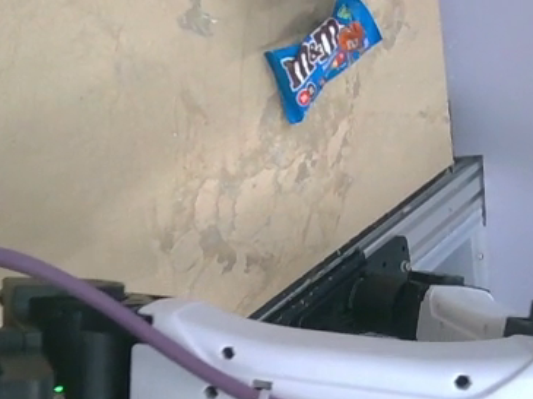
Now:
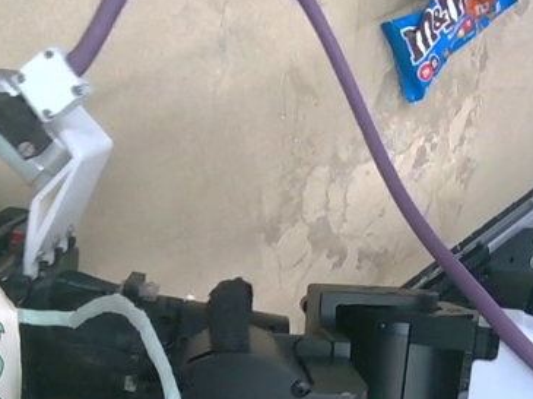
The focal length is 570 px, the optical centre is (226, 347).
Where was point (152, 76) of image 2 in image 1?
[51, 95]
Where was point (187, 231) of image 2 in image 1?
[86, 238]
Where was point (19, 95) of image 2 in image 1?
moved
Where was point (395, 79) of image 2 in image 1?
[277, 102]
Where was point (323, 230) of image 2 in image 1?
[213, 237]
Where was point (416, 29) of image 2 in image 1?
[294, 60]
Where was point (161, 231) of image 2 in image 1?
[61, 238]
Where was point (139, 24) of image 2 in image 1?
[38, 46]
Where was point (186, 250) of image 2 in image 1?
[85, 256]
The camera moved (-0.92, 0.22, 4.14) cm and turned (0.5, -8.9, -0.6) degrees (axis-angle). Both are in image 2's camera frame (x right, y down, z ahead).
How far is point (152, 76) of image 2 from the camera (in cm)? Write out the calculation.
Same point in image 1: (51, 95)
Lens distortion: small
Without the rotation = (51, 95) rotated by (-0.5, 8.9, 0.6) degrees = (147, 108)
Disparity in y = 108 - 76 = 32 px
Pixels from centre = 108 - 347 = -239 px
Depth = (focal length * move down - pixels from centre * move ahead) / disparity = (570 * 0.22 - (-239) * 4.14) / 32 = (125.4 - (-989.46)) / 32 = 1114.86 / 32 = 34.8 cm
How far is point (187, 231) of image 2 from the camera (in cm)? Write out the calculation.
Same point in image 1: (86, 238)
Lens distortion: small
Without the rotation = (86, 238) rotated by (-0.5, 8.9, 0.6) degrees = (178, 245)
Disparity in y = 245 - 231 = 14 px
Pixels from centre = 245 - 347 = -102 px
Depth = (focal length * move down - pixels from centre * move ahead) / disparity = (570 * 0.22 - (-102) * 4.14) / 14 = (125.4 - (-422.28)) / 14 = 547.68 / 14 = 39.1 cm
